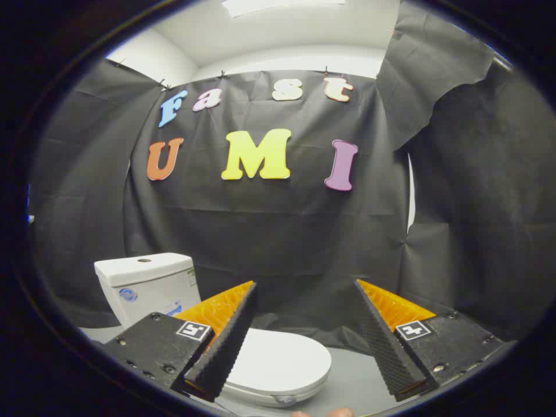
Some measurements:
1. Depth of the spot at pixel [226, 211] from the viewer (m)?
0.985
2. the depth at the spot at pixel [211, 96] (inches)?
39.9
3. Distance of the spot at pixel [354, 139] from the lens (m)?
0.882
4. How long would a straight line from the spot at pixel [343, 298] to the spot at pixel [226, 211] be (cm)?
83.3
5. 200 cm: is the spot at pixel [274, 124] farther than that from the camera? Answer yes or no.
No
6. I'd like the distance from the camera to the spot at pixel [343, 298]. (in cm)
85.6
